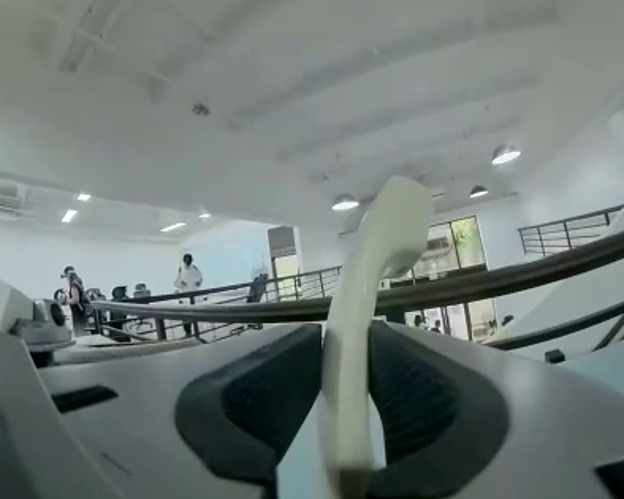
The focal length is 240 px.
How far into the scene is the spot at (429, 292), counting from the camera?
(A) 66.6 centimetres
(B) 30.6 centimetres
A
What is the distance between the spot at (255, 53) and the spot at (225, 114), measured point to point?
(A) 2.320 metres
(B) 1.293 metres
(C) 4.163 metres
B
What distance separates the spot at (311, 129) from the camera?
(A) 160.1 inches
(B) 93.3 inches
A
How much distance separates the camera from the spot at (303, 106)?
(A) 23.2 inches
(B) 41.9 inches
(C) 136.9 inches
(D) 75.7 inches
C
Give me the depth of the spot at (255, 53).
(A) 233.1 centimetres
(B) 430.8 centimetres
A
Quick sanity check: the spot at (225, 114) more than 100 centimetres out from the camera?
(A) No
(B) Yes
B
